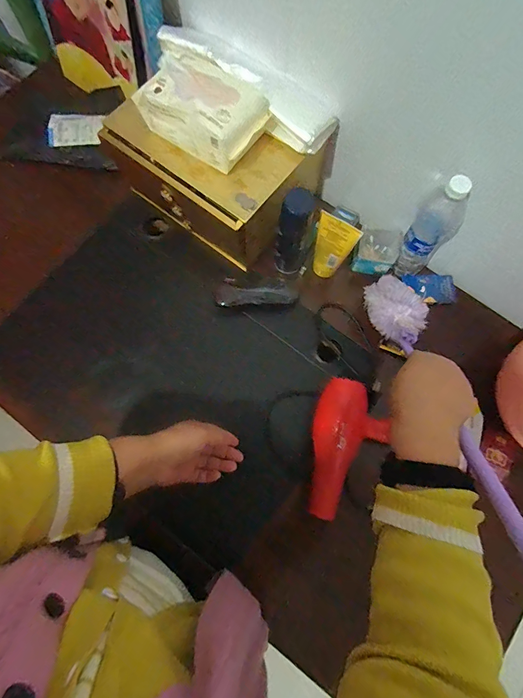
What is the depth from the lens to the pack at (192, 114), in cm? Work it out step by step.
Edge pixels: (150, 79), (257, 140)
Physical span parallel to the image plane: about 18.9 cm
Span in pixels = sqrt((257 - 150)^2 + (140 - 79)^2) = 123 px
Focal length: about 370 px
Distance = focal length * physical span / span in pixels = 370 * 18.9 / 123 = 56.9 cm
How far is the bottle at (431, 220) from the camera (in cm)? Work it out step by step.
Edge pixels: (461, 174), (399, 278)
Physical span parallel to the image plane: about 20.2 cm
Span in pixels = sqrt((461 - 399)^2 + (278 - 174)^2) = 121 px
Distance = focal length * physical span / span in pixels = 370 * 20.2 / 121 = 61.8 cm
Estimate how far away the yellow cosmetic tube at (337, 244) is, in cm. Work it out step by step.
Edge pixels: (343, 220), (314, 274)
Physical span parallel to the image plane: about 10.8 cm
Span in pixels = sqrt((343 - 314)^2 + (274 - 220)^2) = 61 px
Distance = focal length * physical span / span in pixels = 370 * 10.8 / 61 = 65.5 cm
